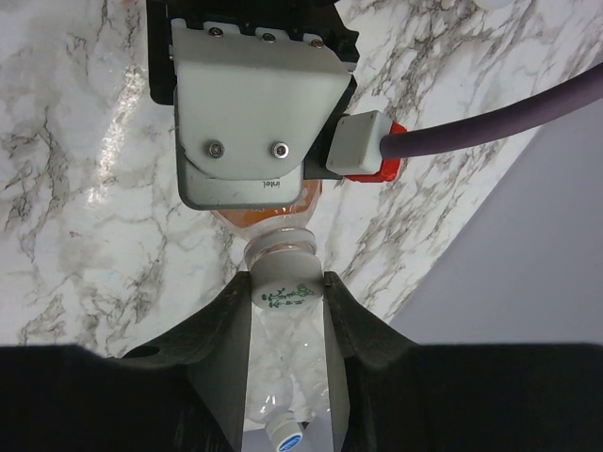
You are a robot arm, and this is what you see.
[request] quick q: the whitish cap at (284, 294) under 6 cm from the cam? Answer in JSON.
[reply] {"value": false}
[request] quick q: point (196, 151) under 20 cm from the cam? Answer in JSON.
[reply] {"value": true}
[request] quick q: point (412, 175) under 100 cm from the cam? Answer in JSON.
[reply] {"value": true}
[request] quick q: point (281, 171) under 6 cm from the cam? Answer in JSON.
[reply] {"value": false}
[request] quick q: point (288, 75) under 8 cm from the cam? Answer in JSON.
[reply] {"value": false}
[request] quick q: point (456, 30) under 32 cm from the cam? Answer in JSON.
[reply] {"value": false}
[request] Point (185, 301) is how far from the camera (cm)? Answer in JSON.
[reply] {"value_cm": 48.4}
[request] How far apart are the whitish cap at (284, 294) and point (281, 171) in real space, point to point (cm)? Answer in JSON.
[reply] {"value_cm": 4.9}
